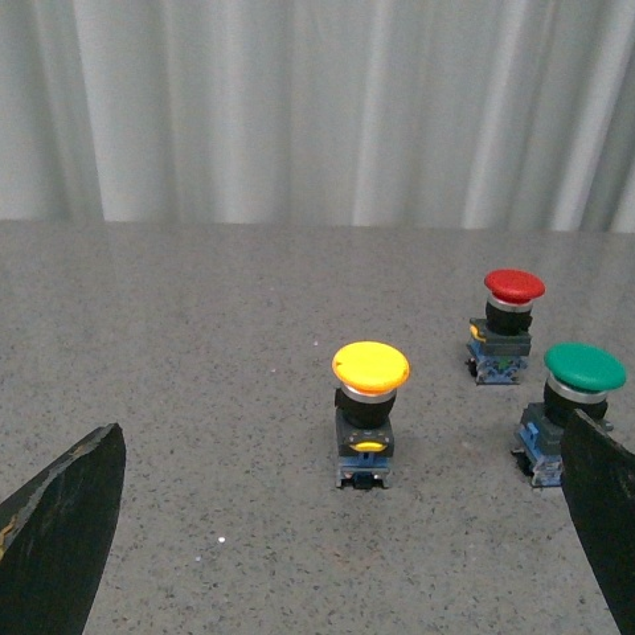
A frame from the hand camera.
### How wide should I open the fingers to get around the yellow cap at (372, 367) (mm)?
39 mm

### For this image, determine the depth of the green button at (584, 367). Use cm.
About 26.9 cm.

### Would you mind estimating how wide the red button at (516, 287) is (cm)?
3.6 cm, roughly.

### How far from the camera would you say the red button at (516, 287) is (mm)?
340 mm from the camera.

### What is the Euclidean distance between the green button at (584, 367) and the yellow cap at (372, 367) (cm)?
10.9 cm

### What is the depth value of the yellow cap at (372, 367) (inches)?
About 10.5 in.

